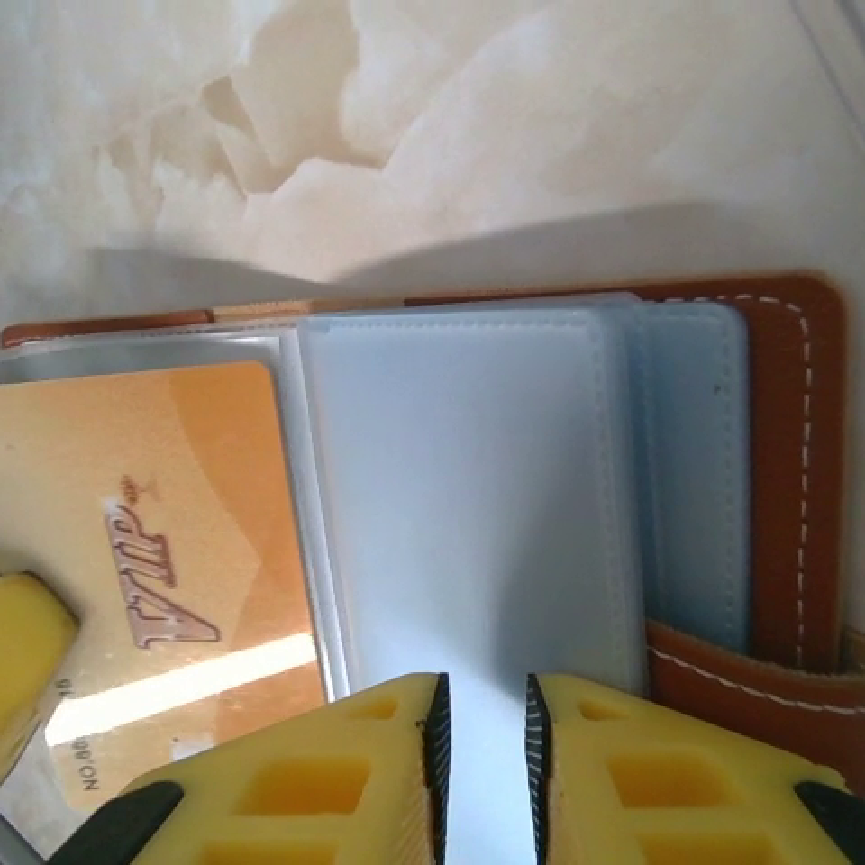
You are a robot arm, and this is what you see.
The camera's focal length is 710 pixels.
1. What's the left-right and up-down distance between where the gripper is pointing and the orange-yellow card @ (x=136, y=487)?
2.4 inches left and 0.5 inches up
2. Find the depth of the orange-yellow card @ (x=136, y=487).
4.8 inches
